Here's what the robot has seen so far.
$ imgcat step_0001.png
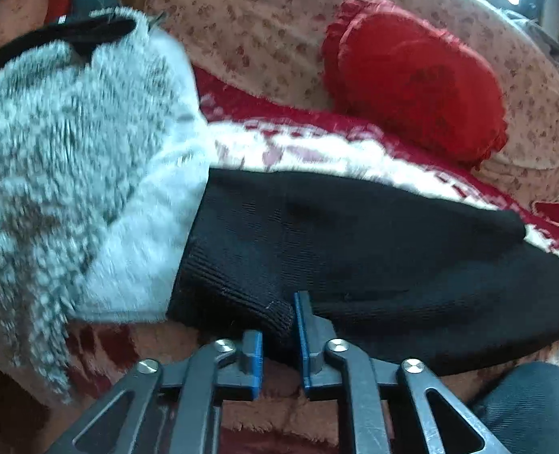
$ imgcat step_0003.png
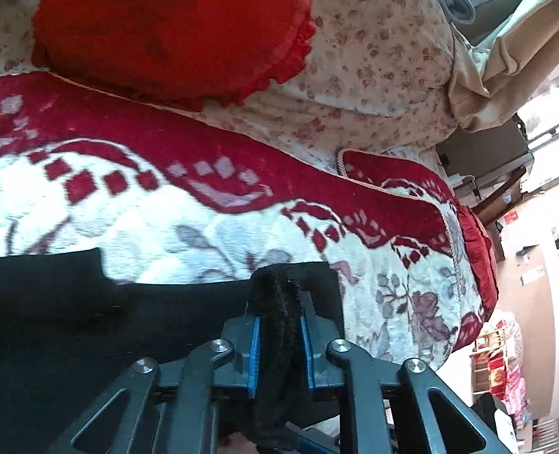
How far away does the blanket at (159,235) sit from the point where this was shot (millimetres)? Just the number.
184
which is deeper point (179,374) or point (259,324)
point (259,324)
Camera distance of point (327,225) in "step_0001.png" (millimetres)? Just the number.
159
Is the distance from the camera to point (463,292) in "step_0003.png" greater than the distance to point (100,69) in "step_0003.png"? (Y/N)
Y
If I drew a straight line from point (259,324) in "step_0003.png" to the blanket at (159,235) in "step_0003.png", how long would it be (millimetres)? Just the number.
129
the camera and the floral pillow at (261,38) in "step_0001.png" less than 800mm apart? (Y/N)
Y
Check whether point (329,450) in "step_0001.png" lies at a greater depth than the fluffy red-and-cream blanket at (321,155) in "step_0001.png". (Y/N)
N
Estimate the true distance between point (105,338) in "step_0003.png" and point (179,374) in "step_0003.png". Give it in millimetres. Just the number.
83
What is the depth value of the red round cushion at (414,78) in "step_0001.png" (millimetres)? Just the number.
332
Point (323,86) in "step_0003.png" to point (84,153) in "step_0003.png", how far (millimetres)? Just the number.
436
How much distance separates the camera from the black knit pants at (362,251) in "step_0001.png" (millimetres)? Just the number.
150
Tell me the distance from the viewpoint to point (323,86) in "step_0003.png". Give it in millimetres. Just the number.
438
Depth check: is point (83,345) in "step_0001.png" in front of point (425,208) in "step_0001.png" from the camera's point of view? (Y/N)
Y
